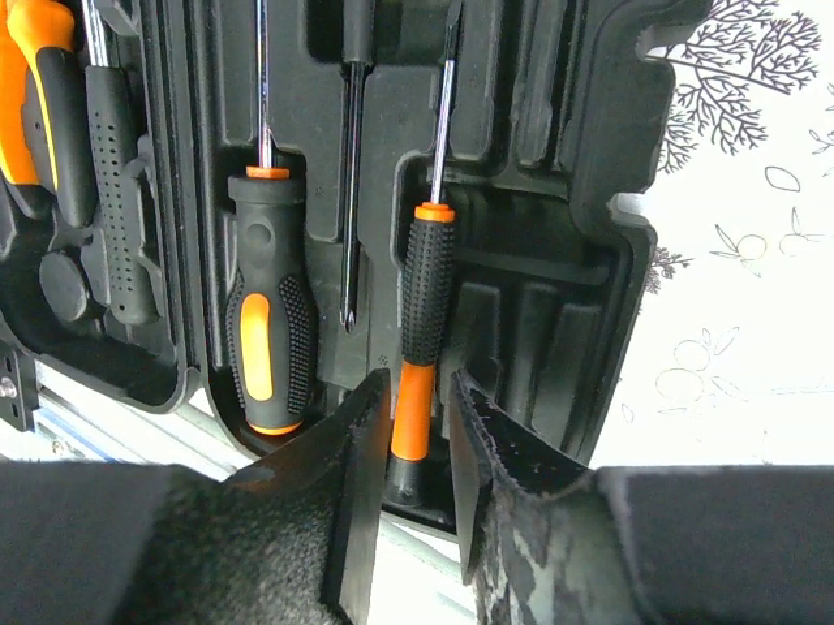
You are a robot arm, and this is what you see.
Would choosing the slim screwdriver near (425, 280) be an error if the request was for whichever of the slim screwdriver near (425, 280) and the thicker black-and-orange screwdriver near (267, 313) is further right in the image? No.
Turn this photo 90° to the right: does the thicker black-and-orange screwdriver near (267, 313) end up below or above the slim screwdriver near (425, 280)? Above.
